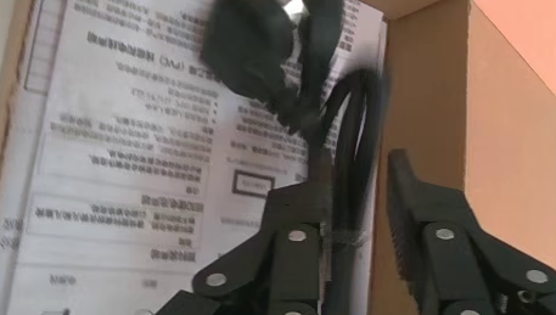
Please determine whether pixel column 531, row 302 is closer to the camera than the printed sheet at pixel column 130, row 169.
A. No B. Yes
B. Yes
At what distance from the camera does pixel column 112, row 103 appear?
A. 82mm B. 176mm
B. 176mm
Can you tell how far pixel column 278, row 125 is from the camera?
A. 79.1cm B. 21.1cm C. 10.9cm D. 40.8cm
B. 21.1cm
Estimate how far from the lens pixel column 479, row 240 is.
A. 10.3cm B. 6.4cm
A. 10.3cm
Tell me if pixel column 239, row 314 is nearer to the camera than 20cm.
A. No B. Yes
B. Yes
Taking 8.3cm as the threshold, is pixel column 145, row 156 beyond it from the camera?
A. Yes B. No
A. Yes
